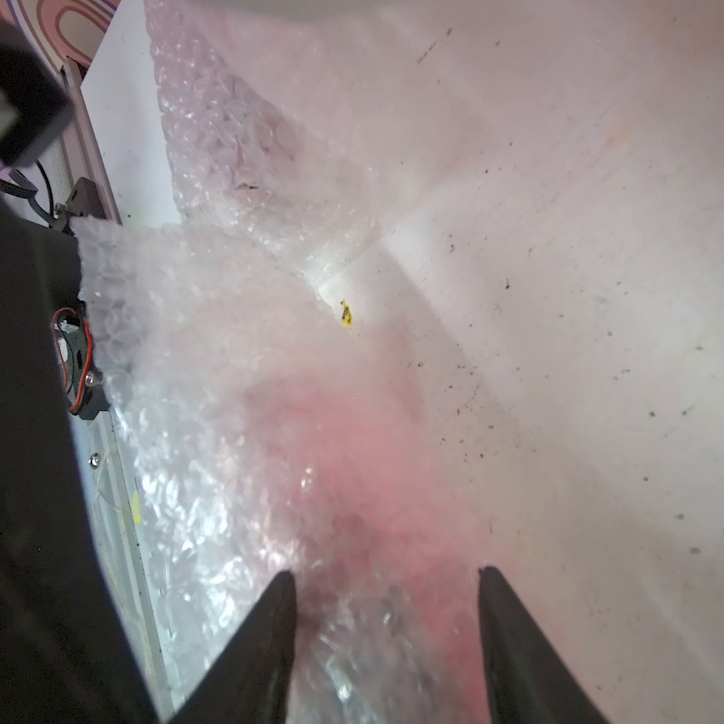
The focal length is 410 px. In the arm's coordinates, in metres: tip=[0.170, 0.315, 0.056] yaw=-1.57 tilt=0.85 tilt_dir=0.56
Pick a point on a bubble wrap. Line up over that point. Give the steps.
Bubble wrap: at (263, 182)
Going straight down, the gripper lands at: (471, 554)
Error right in the picture ~ -0.063 m
Error up in the picture ~ 0.125 m
Picture right, in the arm's axes = (cos(yaw), sin(yaw)) = (cos(-1.57), sin(-1.57)) = (0.001, -1.000)
Picture up, in the arm's axes = (-sin(yaw), cos(yaw)) = (1.000, 0.001)
Move = error right * picture right + error up * picture up = -0.063 * (0.001, -1.000) + 0.125 * (1.000, 0.001) = (0.125, 0.063) m
New position = tip + move = (0.170, 0.315) + (0.125, 0.063) = (0.295, 0.378) m
Distance to move = sqrt(0.125**2 + 0.063**2) = 0.140 m
Lined up before moving (within 0.02 m)? 0.140 >= 0.02, so no
